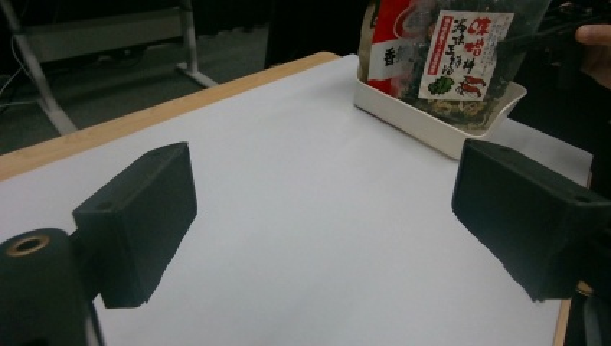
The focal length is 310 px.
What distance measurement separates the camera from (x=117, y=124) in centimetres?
45.2

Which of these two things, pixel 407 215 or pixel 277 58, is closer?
pixel 407 215

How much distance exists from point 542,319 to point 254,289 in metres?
0.273

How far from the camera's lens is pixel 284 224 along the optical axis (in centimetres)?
33.7

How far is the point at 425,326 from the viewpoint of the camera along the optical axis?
10.72 inches

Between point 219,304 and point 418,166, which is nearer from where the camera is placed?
point 219,304

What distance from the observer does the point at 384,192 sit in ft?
1.301

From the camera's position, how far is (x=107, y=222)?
62mm

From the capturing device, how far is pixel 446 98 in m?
0.465

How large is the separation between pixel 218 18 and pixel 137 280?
276.1 cm

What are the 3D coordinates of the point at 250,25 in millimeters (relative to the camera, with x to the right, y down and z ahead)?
(-480, -1277, 2690)

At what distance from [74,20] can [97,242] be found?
191.1 cm

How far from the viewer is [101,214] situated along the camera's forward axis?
61 millimetres

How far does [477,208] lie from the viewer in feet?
0.300

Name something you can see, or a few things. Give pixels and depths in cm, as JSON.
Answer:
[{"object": "tray", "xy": [431, 130], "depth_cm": 46.3}, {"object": "bag", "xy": [461, 49], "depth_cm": 43.0}]

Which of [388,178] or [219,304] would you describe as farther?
[388,178]

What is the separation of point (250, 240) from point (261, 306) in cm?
7.0

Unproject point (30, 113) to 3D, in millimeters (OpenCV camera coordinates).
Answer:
(-1316, -288, 1486)
